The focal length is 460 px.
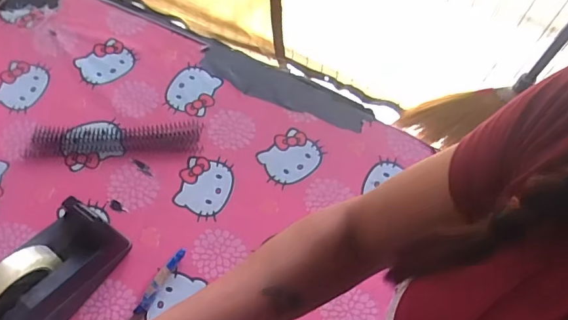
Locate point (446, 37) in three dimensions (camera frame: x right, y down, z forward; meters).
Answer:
(0.467, -0.354, 1.379)

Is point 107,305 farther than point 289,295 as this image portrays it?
Yes

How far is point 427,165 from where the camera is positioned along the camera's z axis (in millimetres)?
389

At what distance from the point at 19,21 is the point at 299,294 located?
0.649 metres

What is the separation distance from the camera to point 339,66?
162.7 centimetres

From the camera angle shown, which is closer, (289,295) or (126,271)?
(289,295)

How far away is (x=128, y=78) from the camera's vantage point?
2.274ft

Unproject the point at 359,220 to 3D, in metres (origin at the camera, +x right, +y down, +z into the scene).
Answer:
(0.064, 0.052, 0.407)

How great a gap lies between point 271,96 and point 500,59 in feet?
2.944

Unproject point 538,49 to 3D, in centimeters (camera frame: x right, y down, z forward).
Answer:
(64.6, -28.2, 123.0)

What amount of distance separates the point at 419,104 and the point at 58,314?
1311 millimetres

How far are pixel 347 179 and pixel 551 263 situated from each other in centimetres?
42.4

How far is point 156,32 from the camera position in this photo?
0.736m

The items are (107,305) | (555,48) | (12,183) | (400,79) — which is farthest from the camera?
(400,79)

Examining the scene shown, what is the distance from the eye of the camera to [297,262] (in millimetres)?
408

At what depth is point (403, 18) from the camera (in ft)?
4.488

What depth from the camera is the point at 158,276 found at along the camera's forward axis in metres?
0.563

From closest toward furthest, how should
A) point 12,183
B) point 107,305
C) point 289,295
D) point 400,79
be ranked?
point 289,295
point 107,305
point 12,183
point 400,79

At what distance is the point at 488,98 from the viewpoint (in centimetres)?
138.5

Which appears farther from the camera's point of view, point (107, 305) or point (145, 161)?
point (145, 161)

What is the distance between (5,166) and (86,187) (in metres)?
0.120

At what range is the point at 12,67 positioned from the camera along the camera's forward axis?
0.696 metres

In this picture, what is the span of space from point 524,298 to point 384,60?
1.359 m
